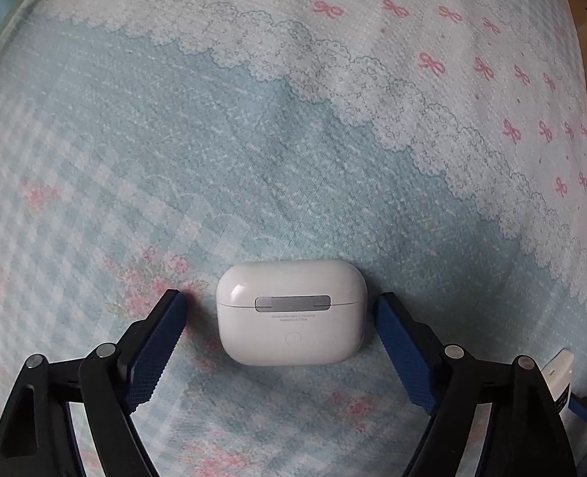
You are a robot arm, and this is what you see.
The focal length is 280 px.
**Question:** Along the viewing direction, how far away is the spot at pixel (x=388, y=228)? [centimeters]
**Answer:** 11.6

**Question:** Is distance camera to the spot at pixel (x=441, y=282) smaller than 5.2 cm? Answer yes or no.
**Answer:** no

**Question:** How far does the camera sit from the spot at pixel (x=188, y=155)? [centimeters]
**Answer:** 11.0

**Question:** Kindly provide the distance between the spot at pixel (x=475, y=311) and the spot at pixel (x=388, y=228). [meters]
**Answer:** 0.071

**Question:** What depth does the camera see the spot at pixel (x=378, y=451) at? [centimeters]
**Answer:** 12.4

